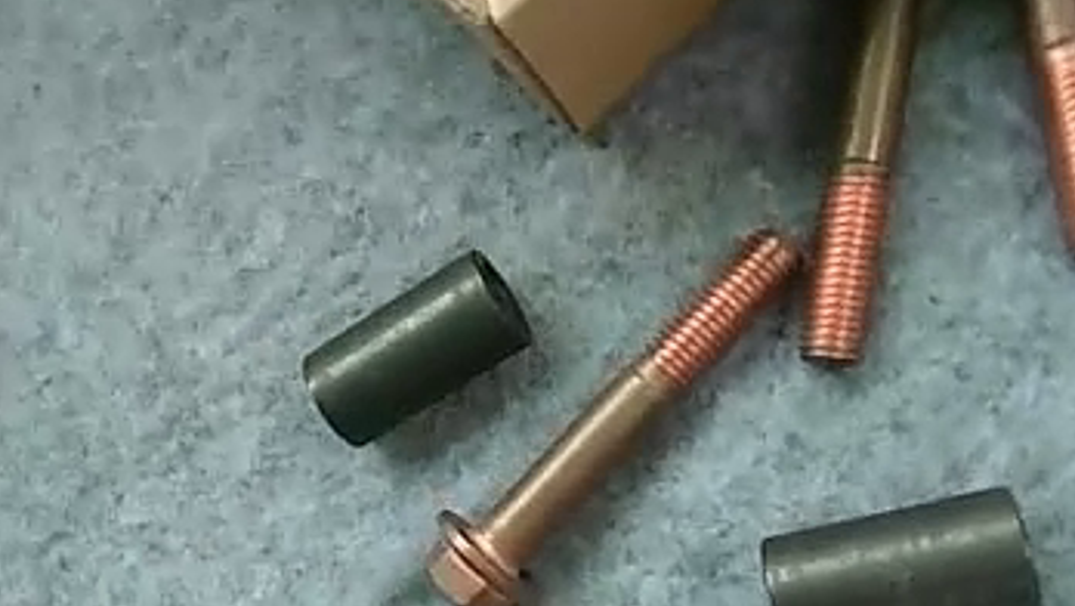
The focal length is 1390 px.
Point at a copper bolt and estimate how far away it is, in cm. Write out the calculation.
Pixel: (480, 561)
Opposite edges: (448, 595), (760, 232)
Size in pixels = √((760 − 448)² + (595 − 232)²) = 479 px
True size ≈ 7.2 cm
Depth = focal length × true size ÷ size in pixels = 1390 × 7.2 ÷ 479 = 20.9 cm
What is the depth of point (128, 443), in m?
0.257
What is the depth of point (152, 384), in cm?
25.6
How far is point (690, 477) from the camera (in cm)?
21.7
